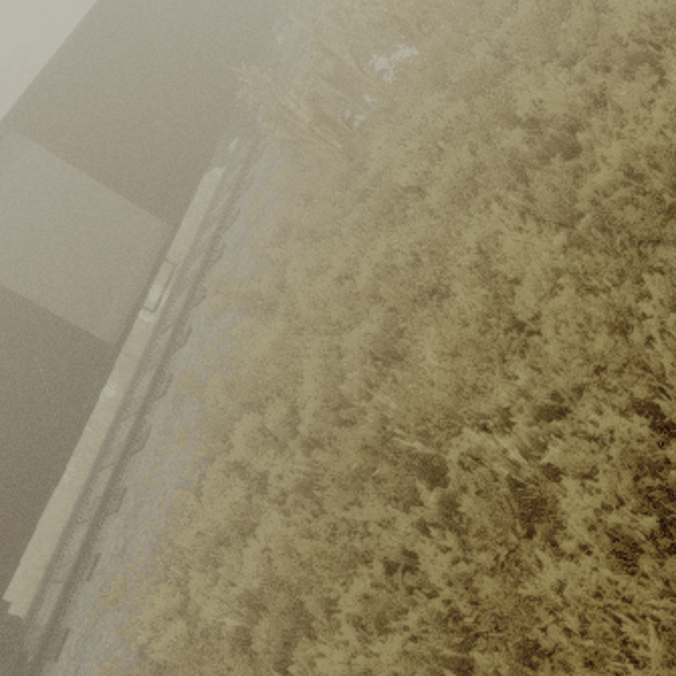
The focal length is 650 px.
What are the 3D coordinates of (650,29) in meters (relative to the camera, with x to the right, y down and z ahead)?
(2.75, -2.79, 5.96)

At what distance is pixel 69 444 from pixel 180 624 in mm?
3543

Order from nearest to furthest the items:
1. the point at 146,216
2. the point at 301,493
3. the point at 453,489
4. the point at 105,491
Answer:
1. the point at 453,489
2. the point at 301,493
3. the point at 105,491
4. the point at 146,216

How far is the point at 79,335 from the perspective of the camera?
10.1 meters

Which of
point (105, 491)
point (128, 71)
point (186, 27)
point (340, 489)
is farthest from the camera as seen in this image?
point (186, 27)

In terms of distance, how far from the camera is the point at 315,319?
7.85m

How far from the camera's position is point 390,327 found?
6812 mm

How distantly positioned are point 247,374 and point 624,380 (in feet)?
18.4

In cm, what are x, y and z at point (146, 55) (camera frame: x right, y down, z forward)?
(-412, -608, 1280)

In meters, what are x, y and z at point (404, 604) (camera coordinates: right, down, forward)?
(0.43, 1.89, 5.09)

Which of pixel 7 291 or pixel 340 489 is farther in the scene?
pixel 7 291

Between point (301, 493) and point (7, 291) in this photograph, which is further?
point (7, 291)

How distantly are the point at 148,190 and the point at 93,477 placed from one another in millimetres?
5489

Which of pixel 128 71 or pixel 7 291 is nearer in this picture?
pixel 7 291

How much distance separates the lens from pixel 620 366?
169 inches

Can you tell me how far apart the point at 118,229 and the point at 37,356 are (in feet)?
20.0

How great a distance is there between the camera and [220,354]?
10.5 meters

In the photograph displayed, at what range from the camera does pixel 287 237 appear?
11550 mm

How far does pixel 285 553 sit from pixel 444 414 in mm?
2168

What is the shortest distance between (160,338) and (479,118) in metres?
8.82

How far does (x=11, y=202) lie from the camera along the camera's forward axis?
1335 cm

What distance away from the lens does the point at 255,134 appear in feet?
49.8

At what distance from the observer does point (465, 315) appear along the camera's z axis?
5.43 m
